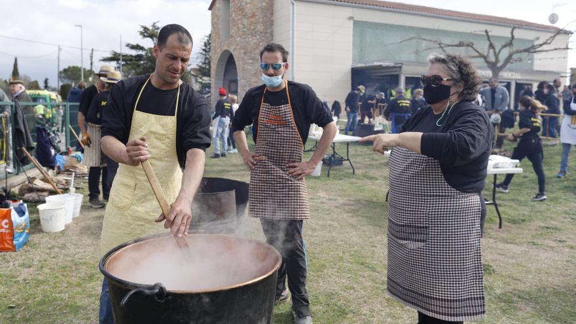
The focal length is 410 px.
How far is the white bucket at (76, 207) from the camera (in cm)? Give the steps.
Edges: (69, 193), (75, 218)
True size ≈ 33.6 cm
Size in the image = √((75 - 69)² + (218 - 193)²) = 26 px
Depth = focal length × true size / size in the image = 410 × 33.6 / 26 = 529.8 cm
